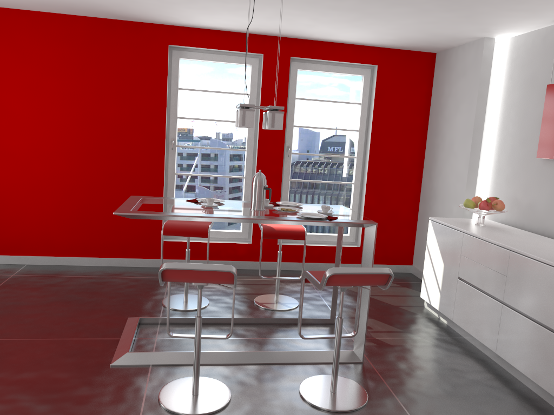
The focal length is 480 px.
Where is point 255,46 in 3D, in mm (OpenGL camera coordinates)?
(-230, 1730, -5158)

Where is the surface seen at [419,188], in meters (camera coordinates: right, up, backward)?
(1.70, 0.23, -5.71)

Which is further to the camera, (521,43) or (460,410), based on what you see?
(521,43)

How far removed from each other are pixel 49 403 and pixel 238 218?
1.48m

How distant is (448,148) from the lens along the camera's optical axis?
5.13m

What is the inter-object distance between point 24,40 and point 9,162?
4.07 ft

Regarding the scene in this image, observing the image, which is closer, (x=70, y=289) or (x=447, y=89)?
(x=70, y=289)

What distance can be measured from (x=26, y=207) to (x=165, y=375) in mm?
2991

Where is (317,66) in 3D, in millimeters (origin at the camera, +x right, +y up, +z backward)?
(460, 1588, -5405)

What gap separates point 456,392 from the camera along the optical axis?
3044mm

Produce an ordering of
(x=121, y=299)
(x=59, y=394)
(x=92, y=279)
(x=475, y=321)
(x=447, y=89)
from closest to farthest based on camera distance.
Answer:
1. (x=59, y=394)
2. (x=475, y=321)
3. (x=121, y=299)
4. (x=92, y=279)
5. (x=447, y=89)

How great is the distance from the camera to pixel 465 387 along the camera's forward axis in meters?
3.12

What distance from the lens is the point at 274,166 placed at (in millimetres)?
5390

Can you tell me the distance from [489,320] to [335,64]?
10.7ft

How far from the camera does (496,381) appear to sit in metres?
3.22

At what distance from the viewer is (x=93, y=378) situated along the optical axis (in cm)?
291

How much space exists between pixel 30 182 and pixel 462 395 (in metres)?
4.48

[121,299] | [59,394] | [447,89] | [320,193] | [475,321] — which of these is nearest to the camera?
[59,394]

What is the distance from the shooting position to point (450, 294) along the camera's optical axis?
4089mm

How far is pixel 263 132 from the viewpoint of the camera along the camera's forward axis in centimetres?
531

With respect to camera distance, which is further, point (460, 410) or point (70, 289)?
point (70, 289)

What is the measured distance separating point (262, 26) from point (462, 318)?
3281mm

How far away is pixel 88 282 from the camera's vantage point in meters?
4.66
